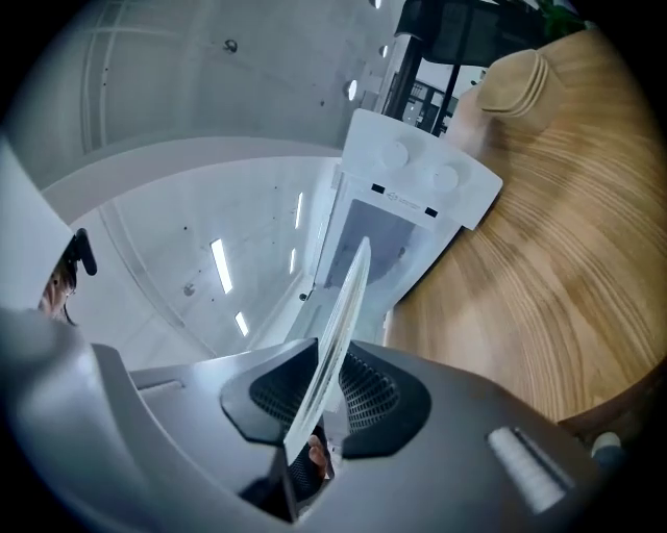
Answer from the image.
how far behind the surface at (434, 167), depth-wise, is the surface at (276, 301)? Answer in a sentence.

The depth of the surface at (276, 301) minus the depth of the surface at (434, 167) comes out to 5.4 m.

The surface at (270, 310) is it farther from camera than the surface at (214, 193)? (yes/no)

Yes.

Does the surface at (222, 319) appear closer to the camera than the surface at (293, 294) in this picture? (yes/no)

Yes.

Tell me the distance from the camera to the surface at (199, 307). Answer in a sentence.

Measured from the camera, the surface at (199, 307) is 2.8 m away.

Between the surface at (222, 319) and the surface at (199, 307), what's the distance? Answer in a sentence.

Going straight from the surface at (222, 319) to the surface at (199, 307) covers 1.0 m.

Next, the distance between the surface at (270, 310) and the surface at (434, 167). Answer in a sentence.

Measured point to point, the surface at (270, 310) and the surface at (434, 167) are 6.0 m apart.

